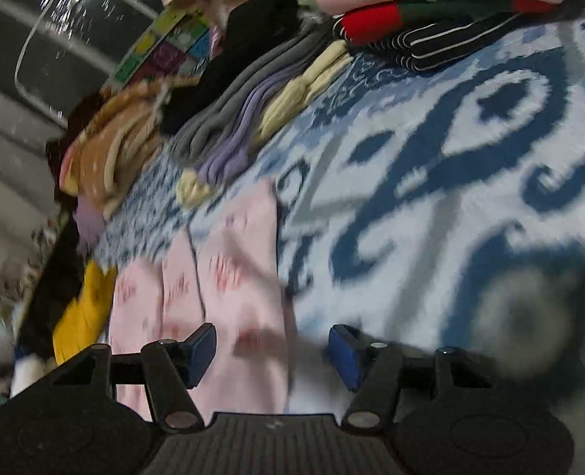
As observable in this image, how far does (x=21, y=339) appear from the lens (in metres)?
1.049

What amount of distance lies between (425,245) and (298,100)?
0.241 meters

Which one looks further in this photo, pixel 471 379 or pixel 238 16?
pixel 238 16

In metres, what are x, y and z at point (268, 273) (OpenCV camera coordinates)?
(-0.016, 0.025, 0.212)

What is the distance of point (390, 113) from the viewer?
21.3cm

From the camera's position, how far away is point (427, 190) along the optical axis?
0.156 meters

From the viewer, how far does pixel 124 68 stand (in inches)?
50.20

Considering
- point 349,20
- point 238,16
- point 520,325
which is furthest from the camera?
point 238,16

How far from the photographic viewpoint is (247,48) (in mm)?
292

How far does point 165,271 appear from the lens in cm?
34.9

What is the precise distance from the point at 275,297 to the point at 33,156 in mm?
1984

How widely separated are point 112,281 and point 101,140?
66.5 cm

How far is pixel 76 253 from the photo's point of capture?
162.2 centimetres

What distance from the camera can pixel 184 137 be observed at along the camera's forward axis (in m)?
0.314

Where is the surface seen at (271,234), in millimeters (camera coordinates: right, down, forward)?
(-16, -2, 235)

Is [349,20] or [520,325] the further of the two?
[349,20]

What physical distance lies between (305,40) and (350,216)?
22.6 centimetres

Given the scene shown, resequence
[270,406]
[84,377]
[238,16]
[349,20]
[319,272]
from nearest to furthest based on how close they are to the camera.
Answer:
1. [84,377]
2. [270,406]
3. [319,272]
4. [349,20]
5. [238,16]

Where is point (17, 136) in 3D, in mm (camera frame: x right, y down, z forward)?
(-1611, -648, 1224)

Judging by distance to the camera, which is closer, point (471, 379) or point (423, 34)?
point (471, 379)

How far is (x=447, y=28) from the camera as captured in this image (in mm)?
175

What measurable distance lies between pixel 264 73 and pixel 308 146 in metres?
0.104

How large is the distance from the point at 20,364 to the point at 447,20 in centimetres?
88.0
